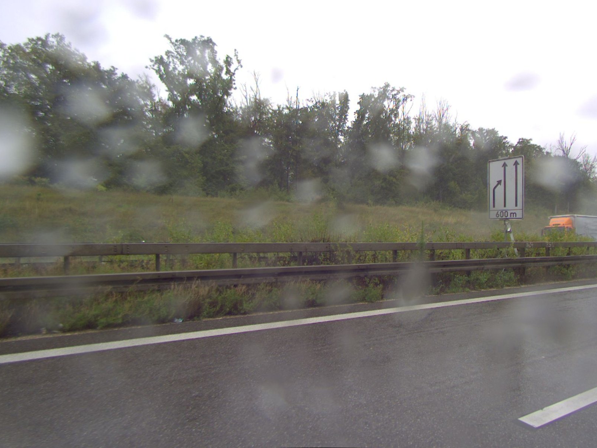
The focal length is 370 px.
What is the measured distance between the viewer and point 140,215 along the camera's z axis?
3105 cm

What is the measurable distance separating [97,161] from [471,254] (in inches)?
1720

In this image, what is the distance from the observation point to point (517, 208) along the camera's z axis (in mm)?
11601

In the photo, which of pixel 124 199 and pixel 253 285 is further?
pixel 124 199

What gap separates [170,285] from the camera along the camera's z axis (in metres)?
6.23

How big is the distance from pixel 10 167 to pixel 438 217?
4508 centimetres

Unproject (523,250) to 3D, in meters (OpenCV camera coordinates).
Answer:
(9.12, 1.03, 14.30)

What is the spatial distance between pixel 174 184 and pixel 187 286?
1632 inches

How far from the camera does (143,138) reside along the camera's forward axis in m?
44.9

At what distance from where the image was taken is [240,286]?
6932mm

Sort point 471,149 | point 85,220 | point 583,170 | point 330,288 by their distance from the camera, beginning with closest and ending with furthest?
point 330,288 < point 583,170 < point 471,149 < point 85,220

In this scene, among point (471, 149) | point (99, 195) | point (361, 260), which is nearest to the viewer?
point (361, 260)

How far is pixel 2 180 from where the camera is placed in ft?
127

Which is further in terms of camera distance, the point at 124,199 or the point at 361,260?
the point at 124,199

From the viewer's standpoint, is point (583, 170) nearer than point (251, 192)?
Yes

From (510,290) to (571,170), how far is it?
16.4 ft

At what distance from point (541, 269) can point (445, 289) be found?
194 inches

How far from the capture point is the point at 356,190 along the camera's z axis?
2380 inches

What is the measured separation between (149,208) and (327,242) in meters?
28.1

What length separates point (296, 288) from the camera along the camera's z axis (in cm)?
721

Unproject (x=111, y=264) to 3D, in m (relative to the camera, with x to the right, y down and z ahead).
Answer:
(-3.80, 0.79, 7.79)

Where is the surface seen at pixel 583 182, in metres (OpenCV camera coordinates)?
(8.66, -1.22, 10.62)

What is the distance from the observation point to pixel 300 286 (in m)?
7.17
